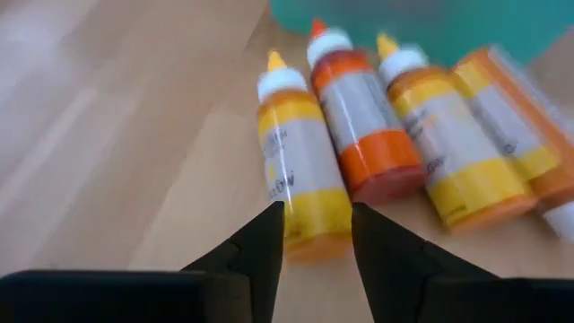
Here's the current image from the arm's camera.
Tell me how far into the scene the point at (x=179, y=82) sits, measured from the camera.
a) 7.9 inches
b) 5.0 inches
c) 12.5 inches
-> a) 7.9 inches
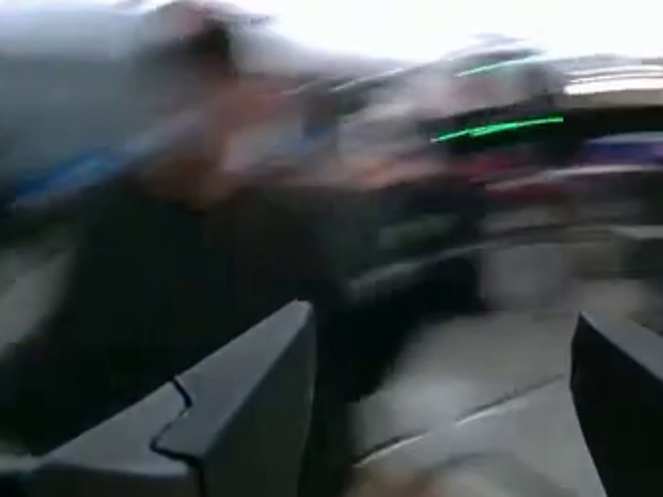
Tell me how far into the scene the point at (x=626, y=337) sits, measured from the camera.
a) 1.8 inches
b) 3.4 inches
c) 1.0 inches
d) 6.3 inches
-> b) 3.4 inches
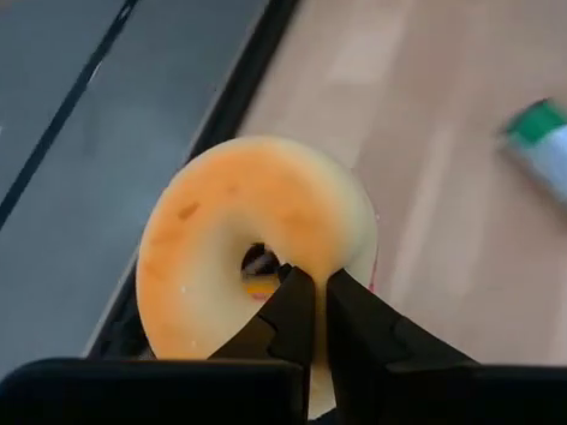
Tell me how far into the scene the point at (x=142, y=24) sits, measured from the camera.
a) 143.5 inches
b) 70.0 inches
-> b) 70.0 inches
